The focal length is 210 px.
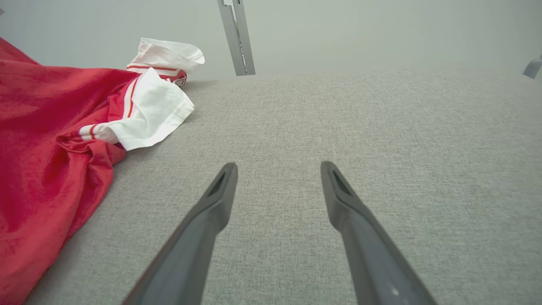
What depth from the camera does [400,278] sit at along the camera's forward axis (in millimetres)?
54

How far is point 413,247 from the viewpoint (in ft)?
0.468

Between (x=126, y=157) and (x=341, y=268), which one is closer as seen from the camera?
(x=341, y=268)

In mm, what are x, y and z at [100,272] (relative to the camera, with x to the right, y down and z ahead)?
(-135, 97, 160)

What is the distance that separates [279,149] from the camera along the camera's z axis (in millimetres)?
225

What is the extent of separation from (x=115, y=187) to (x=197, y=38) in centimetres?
65.1

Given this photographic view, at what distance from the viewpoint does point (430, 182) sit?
0.175 metres

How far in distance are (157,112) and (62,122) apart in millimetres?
113

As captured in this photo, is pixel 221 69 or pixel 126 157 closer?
pixel 126 157

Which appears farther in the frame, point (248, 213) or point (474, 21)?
point (474, 21)

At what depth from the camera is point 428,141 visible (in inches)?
8.23

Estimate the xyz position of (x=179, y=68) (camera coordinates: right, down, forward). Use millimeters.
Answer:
(-158, -143, 359)

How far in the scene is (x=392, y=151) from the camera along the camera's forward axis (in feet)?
0.670

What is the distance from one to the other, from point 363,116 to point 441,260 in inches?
6.40

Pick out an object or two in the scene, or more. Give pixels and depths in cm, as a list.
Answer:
- garment (51, 143): 21.9 cm

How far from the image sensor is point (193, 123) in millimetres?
286

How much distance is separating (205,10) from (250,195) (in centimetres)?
69.5

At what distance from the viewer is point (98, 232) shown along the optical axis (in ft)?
0.601
